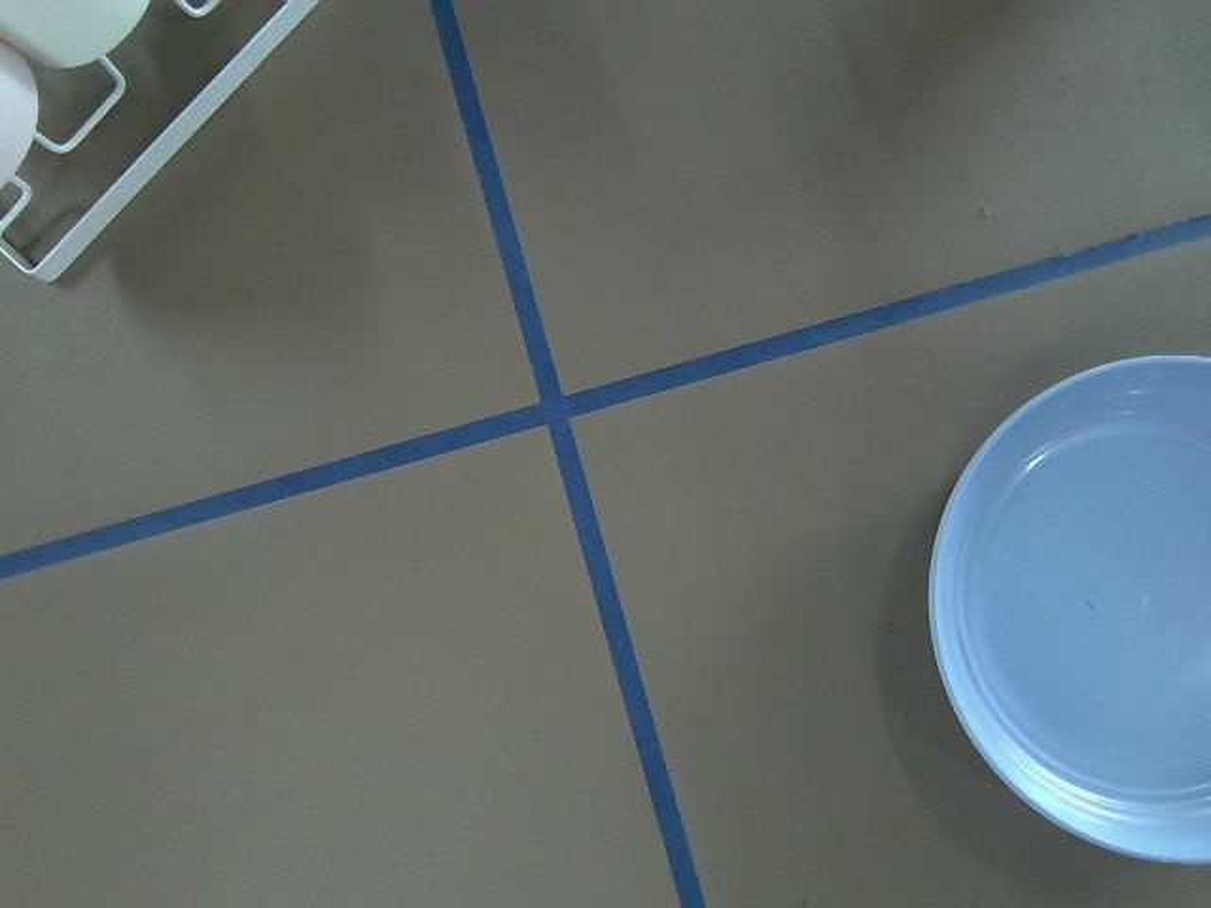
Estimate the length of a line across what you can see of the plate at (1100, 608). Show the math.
Physical size ≈ 18.0 cm
Edges: (1070, 379), (1070, 831)
Apparent size = 831 - 379 = 452 px
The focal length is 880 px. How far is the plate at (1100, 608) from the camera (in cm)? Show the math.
Depth = focal length × physical size / apparent size = 880 × 18.0 / 452 = 35.0 cm
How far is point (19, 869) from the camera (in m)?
0.370
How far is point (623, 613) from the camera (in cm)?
37.2
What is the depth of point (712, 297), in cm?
38.1
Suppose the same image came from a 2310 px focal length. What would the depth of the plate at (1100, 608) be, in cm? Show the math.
Depth = focal length × physical size / apparent size = 2310 × 18.0 / 452 = 92.0 cm
